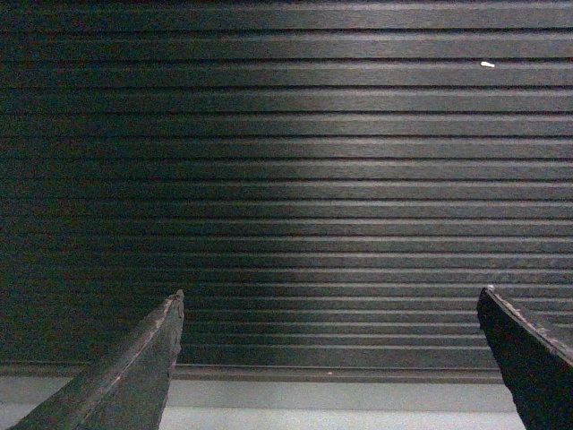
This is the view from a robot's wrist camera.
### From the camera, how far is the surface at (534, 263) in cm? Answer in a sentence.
It's 41.3 cm away.

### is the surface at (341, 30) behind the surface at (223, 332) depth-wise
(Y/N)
N

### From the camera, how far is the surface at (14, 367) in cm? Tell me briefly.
Depth: 50.2 cm.

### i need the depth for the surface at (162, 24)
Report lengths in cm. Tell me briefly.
Looks like 30.2 cm.

